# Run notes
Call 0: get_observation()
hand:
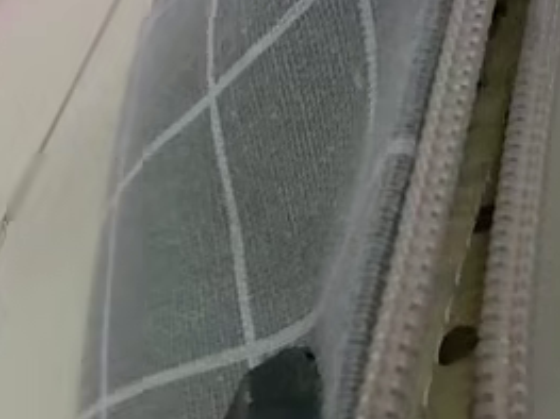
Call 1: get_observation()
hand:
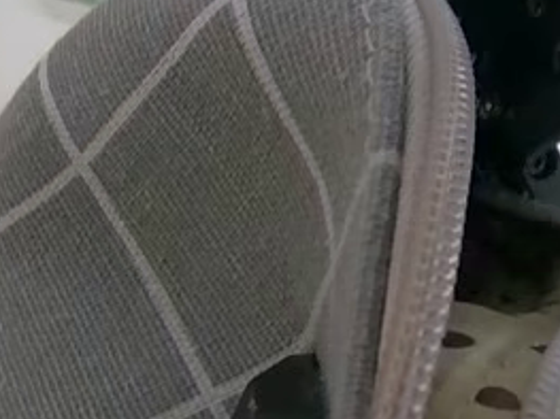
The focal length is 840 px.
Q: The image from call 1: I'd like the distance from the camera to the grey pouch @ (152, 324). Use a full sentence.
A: By my estimate, the grey pouch @ (152, 324) is 11 cm from the camera.
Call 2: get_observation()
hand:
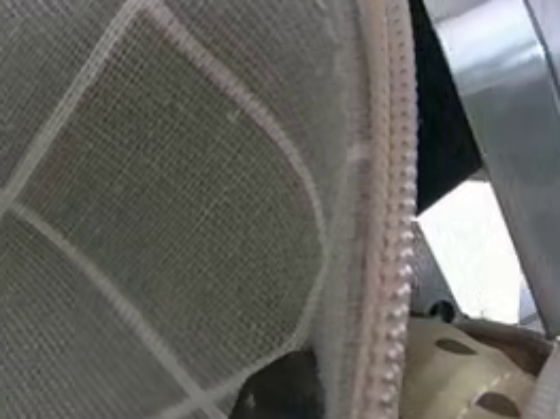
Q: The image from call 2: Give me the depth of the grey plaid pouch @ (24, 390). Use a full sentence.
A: The estimated depth of the grey plaid pouch @ (24, 390) from the camera is 11 cm.
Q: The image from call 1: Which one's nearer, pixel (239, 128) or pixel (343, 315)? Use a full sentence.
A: Of pixel (239, 128) and pixel (343, 315), nearest the camera position is pixel (343, 315).
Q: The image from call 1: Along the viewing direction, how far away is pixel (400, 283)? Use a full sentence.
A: The range from the camera to pixel (400, 283) is 7 cm.
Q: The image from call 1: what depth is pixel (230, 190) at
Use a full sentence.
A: The depth of pixel (230, 190) is 11 cm.
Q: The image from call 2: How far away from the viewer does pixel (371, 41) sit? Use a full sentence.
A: The image puts pixel (371, 41) at a depth of 9 cm.
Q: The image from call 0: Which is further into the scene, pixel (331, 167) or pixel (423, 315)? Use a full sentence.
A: As for pixel (331, 167) and pixel (423, 315), the farther away is pixel (331, 167).
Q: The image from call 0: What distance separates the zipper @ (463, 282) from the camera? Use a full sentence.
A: The image puts the zipper @ (463, 282) at a depth of 7 cm.
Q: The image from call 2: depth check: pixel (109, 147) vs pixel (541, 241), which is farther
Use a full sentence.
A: Of pixel (109, 147) and pixel (541, 241), the more remote from the camera is pixel (109, 147).
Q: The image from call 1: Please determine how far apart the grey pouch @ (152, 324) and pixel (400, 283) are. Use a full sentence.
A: The direct distance between the grey pouch @ (152, 324) and pixel (400, 283) works out to 5 cm.
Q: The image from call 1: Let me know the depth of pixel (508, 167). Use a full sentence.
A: Pixel (508, 167) is at a depth of 14 cm.
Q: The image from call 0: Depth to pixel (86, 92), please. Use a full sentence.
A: Pixel (86, 92) sits 29 cm from the camera.
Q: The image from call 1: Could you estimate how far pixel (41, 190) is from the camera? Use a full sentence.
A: The depth of pixel (41, 190) is 13 cm.
